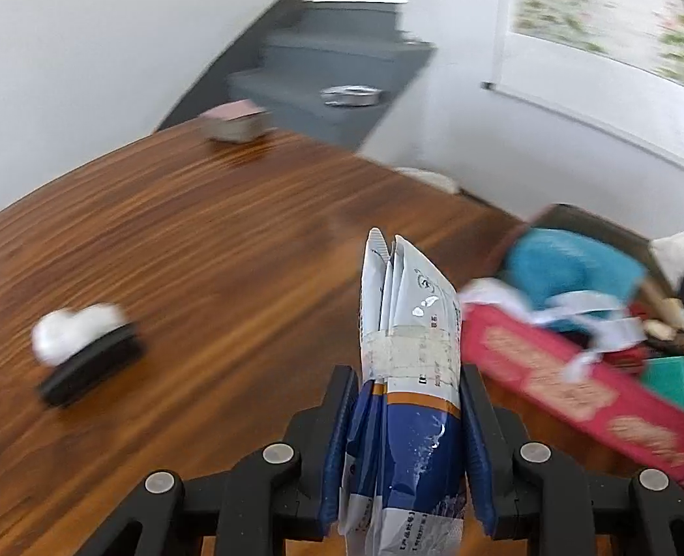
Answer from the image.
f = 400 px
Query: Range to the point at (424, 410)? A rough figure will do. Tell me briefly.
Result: Close to 89mm.
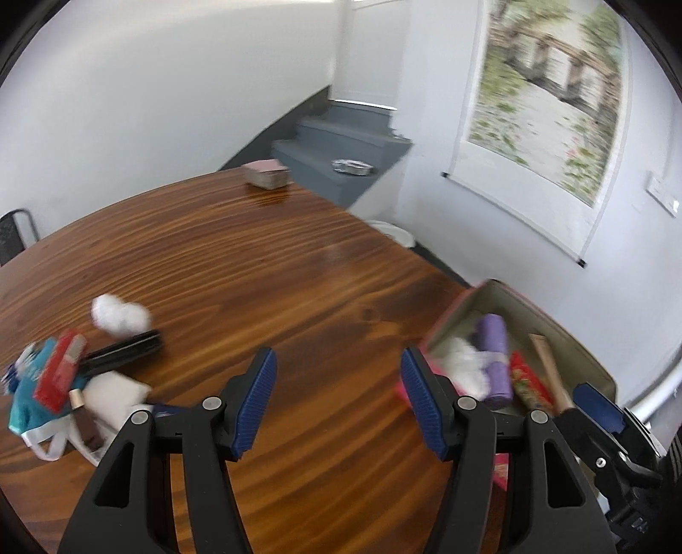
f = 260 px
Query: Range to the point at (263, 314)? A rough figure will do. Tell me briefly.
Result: Close to 279mm.
